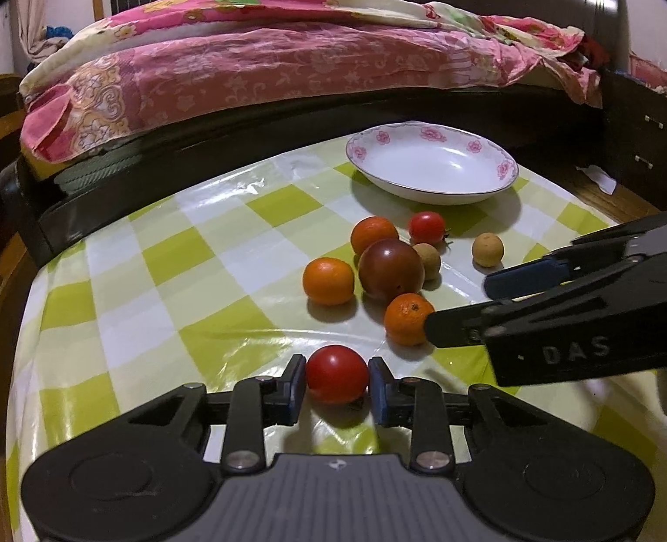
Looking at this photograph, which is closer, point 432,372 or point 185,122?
point 432,372

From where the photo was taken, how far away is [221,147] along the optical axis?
32.8cm

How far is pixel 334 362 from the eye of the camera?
0.138 m

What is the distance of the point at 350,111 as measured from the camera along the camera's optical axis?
393mm

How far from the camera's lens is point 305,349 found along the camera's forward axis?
18.3cm

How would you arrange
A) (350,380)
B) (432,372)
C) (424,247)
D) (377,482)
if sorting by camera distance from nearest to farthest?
(377,482), (350,380), (432,372), (424,247)

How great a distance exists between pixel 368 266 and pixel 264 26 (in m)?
0.350

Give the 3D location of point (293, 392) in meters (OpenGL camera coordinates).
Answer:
(-0.014, -0.042, -0.108)

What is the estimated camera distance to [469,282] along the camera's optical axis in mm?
220

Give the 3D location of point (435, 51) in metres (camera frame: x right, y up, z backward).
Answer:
(0.161, 0.356, -0.416)

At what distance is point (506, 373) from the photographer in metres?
0.094

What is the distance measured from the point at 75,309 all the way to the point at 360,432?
0.235m

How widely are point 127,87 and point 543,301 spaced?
0.388 metres

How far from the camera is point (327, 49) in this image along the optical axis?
343 mm

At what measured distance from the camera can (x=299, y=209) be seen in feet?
0.968

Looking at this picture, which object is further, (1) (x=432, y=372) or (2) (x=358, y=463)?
(1) (x=432, y=372)

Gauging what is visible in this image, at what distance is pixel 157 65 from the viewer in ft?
0.853

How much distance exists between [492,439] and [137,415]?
0.091m

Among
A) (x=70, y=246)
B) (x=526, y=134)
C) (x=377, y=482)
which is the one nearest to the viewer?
(x=377, y=482)

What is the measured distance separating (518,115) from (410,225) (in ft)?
2.096

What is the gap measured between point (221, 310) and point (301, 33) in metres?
0.355

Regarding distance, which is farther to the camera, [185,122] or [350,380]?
[185,122]

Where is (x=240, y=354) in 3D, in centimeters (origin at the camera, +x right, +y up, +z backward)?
(-5.4, -4.8, -18.0)
